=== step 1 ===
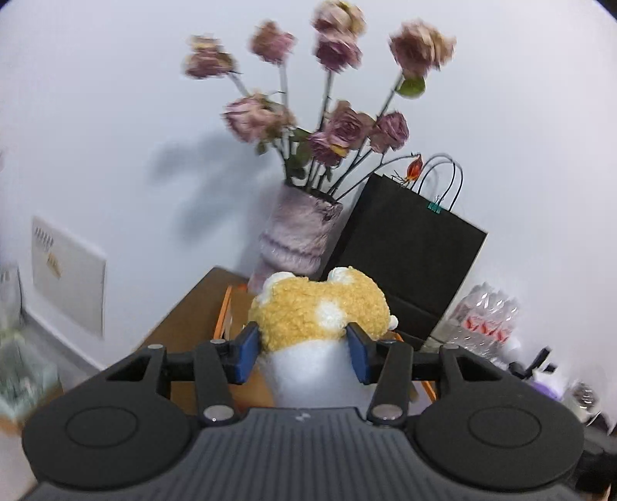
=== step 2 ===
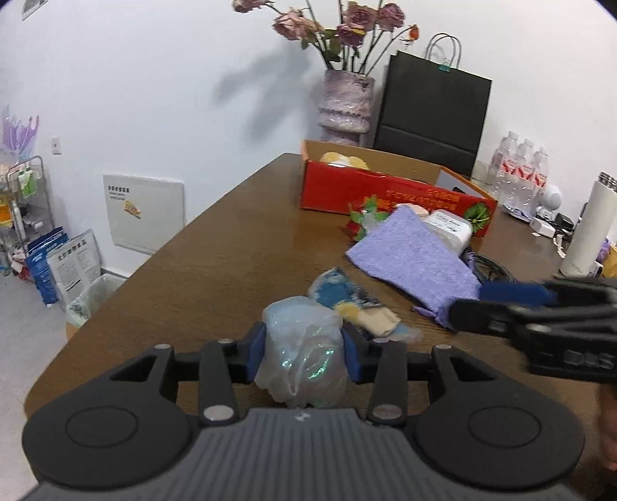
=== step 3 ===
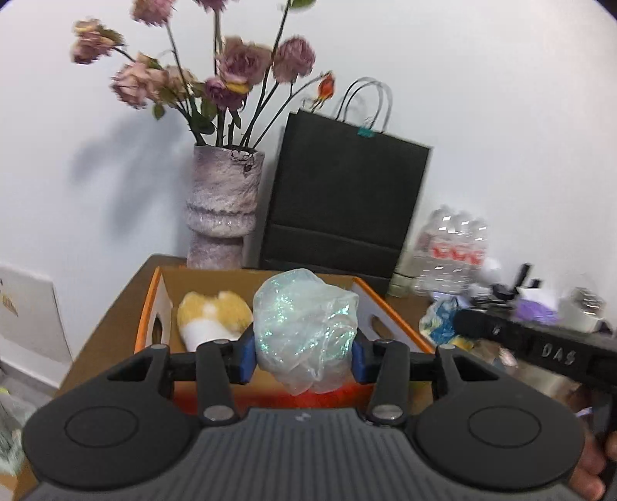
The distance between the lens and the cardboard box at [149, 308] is 28 centimeters.
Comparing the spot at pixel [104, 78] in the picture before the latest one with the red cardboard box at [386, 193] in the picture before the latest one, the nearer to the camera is the red cardboard box at [386, 193] in the picture before the latest one.
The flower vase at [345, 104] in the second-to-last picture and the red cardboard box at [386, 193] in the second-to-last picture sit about 32 centimeters from each other.
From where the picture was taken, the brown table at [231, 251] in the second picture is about 29 centimeters away.
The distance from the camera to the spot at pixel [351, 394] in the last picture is 25 centimeters.
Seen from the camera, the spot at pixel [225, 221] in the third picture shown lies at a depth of 45 centimeters.
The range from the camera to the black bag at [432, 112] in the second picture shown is 56 centimeters.
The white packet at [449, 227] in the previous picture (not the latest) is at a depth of 32 centimeters.
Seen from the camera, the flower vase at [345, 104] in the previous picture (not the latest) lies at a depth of 58 centimeters.
